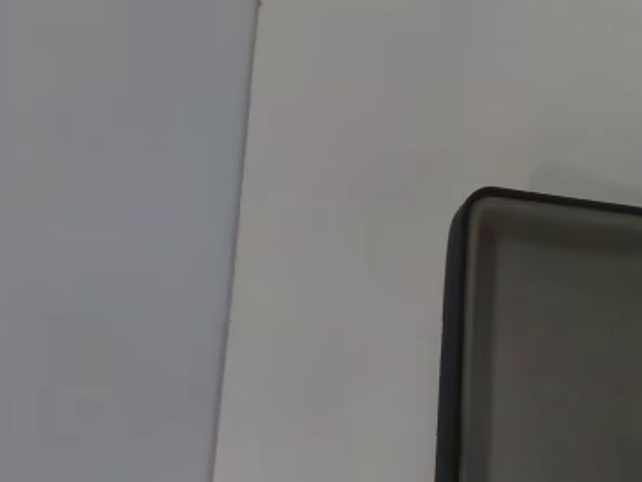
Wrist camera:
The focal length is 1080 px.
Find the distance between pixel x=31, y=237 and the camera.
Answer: 0.342 meters or so.
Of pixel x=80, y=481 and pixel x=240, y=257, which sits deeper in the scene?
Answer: It's pixel x=240, y=257.
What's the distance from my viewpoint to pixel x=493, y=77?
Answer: About 0.331 meters.
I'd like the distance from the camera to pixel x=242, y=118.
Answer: Roughly 0.407 meters from the viewpoint.
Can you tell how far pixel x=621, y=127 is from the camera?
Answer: About 0.289 meters from the camera.
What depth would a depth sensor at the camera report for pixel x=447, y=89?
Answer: I'd say 0.344 meters.
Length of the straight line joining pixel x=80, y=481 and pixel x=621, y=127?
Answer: Best guess: 0.193 meters.
